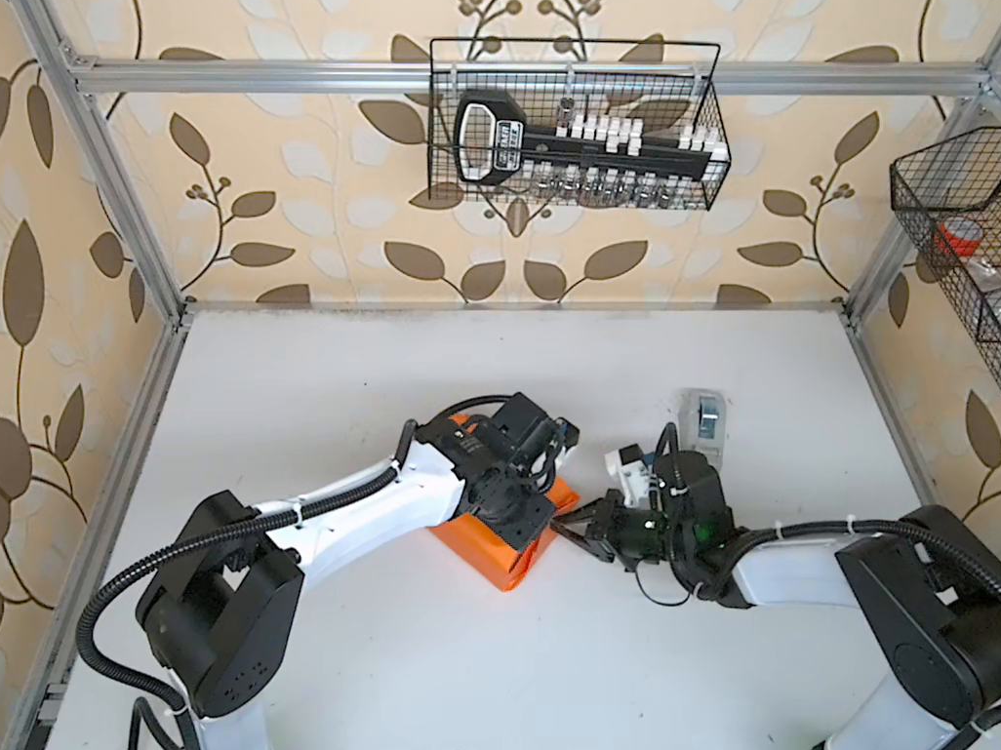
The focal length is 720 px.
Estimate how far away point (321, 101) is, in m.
0.97
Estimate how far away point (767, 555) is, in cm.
64.5
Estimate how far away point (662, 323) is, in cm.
121.3
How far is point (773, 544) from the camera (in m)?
0.65
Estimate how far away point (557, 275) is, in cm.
121.1
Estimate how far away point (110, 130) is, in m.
1.01
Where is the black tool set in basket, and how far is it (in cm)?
(492, 143), 86.1 cm
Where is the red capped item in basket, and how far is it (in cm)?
(959, 231), 88.6 cm
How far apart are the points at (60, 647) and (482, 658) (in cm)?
54.1
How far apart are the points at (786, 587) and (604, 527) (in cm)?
22.2
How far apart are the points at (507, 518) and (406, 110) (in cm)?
57.4
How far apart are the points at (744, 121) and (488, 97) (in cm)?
40.0
